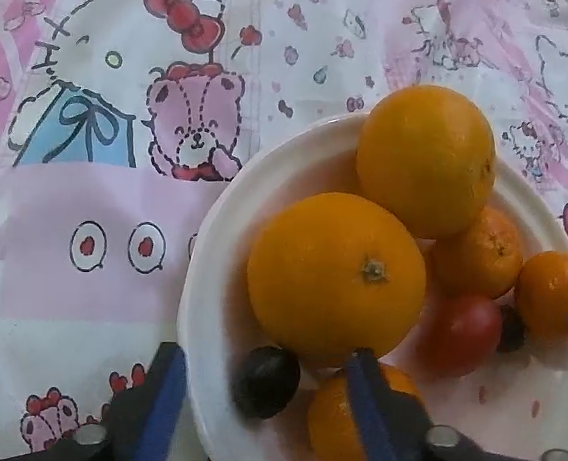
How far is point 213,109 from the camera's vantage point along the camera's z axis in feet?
0.583

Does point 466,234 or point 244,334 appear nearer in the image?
point 244,334

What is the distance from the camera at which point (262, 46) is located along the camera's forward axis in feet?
0.632

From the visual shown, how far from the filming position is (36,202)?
139mm

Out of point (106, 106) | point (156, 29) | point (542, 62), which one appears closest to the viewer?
point (106, 106)

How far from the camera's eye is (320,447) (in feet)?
0.422

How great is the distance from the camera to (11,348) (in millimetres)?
121

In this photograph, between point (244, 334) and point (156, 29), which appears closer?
point (244, 334)

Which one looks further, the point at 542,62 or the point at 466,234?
the point at 542,62

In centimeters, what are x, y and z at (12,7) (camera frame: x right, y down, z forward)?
(-14.3, -12.3, 16.4)

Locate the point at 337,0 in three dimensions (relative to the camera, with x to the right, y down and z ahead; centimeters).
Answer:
(3.2, -13.3, 21.2)

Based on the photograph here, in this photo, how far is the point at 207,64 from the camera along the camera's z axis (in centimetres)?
18.4

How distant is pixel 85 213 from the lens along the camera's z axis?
0.145 m

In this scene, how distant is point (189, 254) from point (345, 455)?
3.66 inches

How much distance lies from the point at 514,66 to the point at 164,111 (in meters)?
0.238

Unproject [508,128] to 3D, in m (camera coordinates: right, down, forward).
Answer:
(0.137, -0.063, 0.221)

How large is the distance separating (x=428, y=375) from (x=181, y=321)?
0.110m

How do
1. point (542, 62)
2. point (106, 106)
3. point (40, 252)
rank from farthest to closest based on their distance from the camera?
point (542, 62) > point (106, 106) > point (40, 252)

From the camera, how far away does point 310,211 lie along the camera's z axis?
137mm

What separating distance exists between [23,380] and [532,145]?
287 mm

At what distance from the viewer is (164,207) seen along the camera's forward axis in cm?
15.7

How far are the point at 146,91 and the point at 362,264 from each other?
0.397 feet

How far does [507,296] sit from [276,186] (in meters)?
0.122
